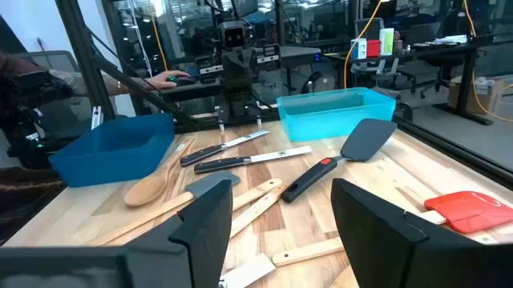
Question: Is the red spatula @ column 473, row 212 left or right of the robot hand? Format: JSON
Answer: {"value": "right"}

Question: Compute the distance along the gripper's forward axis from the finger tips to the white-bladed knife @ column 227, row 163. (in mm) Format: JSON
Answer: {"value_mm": 374}

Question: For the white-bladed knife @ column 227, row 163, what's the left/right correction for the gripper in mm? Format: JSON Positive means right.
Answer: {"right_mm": -80}

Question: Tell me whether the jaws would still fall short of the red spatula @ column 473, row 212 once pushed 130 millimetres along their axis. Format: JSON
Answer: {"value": true}

